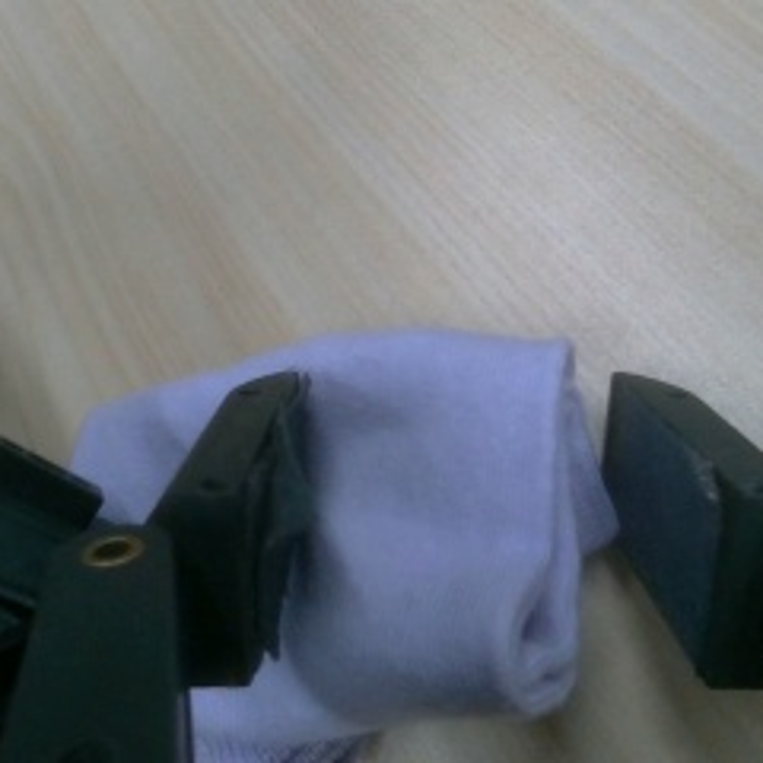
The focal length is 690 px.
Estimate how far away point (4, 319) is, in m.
0.161
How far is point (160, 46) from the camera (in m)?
0.176
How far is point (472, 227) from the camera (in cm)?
13.3
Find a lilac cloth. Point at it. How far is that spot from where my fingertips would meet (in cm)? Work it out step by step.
Where the fingertips would meet: pixel (444, 421), depth ≈ 11.2 cm
Lilac cloth: pixel (462, 507), depth ≈ 8.1 cm
Ahead = object depth − fingertip depth = 8.1 − 11.2 = -3.1 cm
Right of the fingertips ≈ 0.0 cm
Down from the fingertips ≈ 0.8 cm
Straight-line distance = √(ahead² + right² + down²) = √((-3.1)² + 0.0² + 0.8²) = 3.2 cm
